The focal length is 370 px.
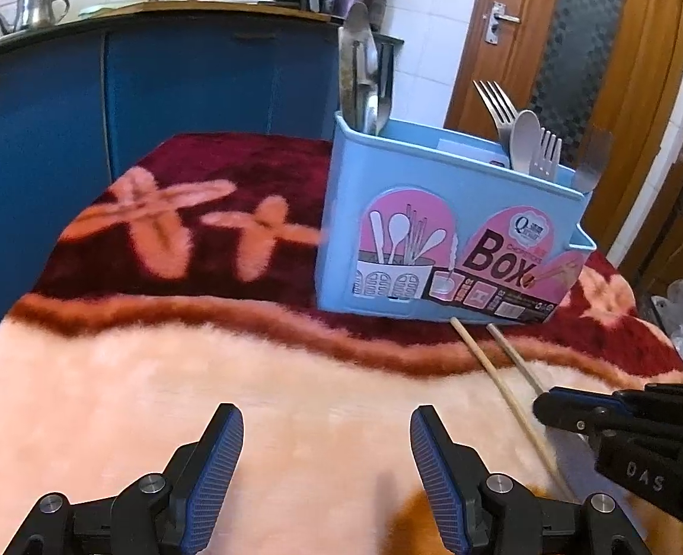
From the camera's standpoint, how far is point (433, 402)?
173mm

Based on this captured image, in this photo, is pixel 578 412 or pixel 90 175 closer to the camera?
pixel 578 412

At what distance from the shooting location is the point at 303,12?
738 millimetres

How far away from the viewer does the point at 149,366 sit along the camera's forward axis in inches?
6.25

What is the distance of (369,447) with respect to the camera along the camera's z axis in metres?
0.149

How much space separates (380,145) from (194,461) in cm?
14.6

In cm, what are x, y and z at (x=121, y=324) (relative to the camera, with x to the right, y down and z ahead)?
(-12.2, 2.3, 17.6)

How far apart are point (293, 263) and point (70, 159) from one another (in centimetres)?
50.6

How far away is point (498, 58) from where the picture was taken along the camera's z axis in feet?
3.581

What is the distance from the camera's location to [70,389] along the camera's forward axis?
0.138 m

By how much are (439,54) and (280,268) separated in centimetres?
143.6

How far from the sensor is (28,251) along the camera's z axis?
1.465 ft

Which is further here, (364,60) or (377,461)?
(364,60)

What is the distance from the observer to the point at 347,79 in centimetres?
17.9

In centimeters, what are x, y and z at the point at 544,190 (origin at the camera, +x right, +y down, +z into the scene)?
(11.0, -5.0, 17.4)

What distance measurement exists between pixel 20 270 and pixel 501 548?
69.8cm

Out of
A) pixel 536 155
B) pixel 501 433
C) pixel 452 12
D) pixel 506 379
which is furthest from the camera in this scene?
pixel 452 12
